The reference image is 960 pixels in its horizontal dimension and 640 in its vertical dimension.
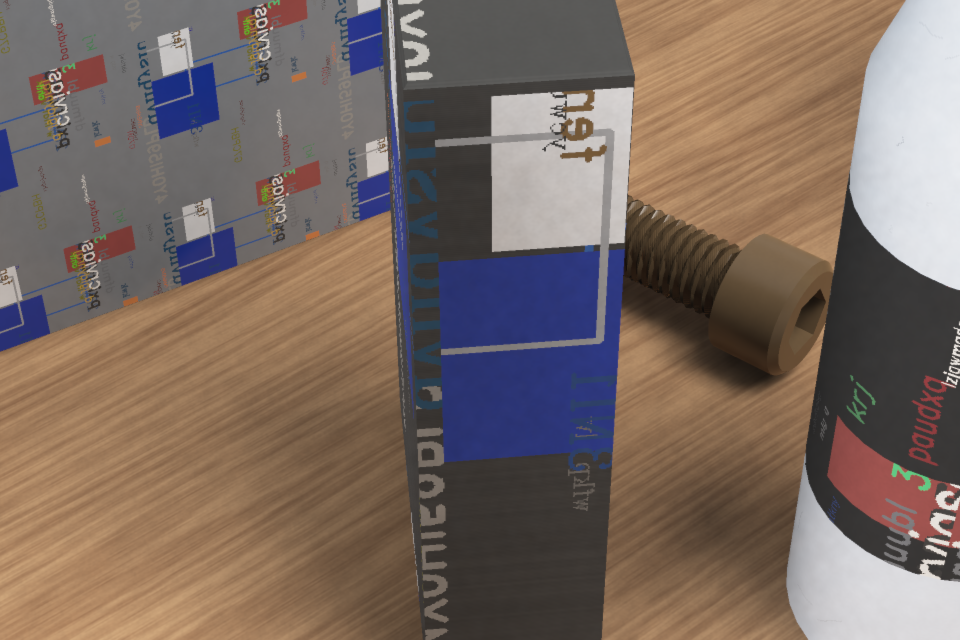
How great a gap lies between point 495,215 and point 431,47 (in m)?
0.031

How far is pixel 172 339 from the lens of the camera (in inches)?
19.61

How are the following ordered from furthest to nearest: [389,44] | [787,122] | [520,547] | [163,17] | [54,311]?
[787,122] > [54,311] > [163,17] > [520,547] > [389,44]

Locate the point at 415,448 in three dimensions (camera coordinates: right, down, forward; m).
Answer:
(-0.013, 0.025, 0.380)

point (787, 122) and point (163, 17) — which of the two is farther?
point (787, 122)

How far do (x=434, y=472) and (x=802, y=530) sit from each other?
0.091 meters

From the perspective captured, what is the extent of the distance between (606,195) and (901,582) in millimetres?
117

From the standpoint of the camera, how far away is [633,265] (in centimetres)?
49.5

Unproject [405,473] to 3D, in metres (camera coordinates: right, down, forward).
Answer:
(-0.018, 0.036, 0.464)

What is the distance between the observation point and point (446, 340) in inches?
13.69

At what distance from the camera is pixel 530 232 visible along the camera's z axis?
1.090 feet

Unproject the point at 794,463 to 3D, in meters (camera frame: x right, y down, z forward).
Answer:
(0.075, 0.034, 0.466)

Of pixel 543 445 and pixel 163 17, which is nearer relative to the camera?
pixel 543 445

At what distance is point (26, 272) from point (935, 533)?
0.231 m

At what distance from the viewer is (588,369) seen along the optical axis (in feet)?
1.169

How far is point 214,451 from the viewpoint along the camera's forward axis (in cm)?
47.0

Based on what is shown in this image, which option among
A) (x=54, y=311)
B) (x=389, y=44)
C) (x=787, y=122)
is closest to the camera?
(x=389, y=44)

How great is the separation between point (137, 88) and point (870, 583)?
0.675ft

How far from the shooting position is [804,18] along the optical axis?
23.63 inches

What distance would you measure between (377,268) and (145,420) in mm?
78

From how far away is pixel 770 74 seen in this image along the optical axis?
1.901 ft

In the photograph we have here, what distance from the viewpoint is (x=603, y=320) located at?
1.142 ft
